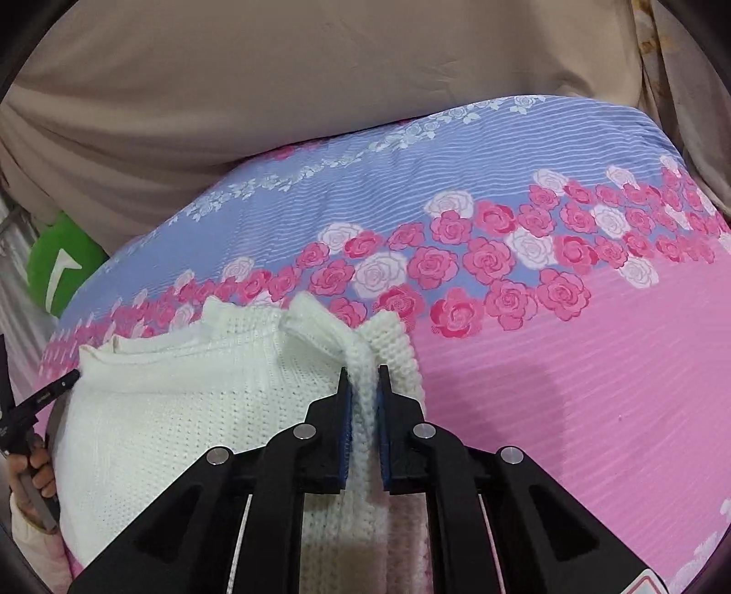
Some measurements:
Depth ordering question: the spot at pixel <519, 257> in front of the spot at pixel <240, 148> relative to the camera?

Yes.

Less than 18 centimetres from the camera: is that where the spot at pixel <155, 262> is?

No.

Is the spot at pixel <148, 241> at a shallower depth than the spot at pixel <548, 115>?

No.

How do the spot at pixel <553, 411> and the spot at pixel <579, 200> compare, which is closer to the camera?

The spot at pixel <553, 411>.

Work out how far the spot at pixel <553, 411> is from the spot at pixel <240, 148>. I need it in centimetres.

48 centimetres.

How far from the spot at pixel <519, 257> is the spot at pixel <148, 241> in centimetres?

49 centimetres.

